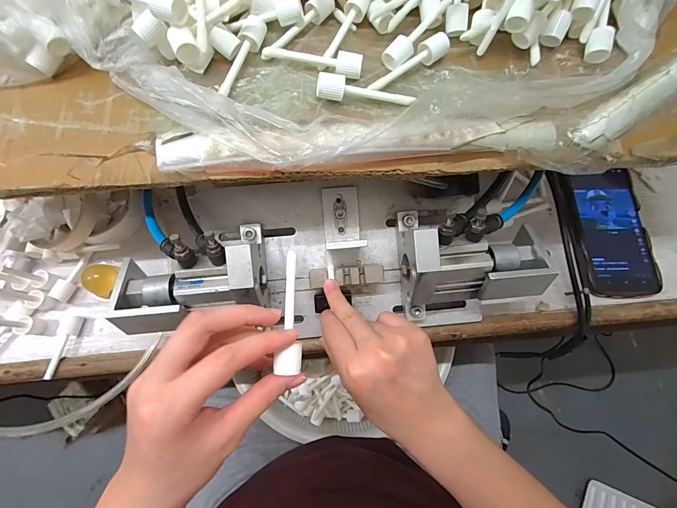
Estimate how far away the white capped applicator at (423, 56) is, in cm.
28.3
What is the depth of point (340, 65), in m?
0.269
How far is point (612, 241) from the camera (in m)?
0.389
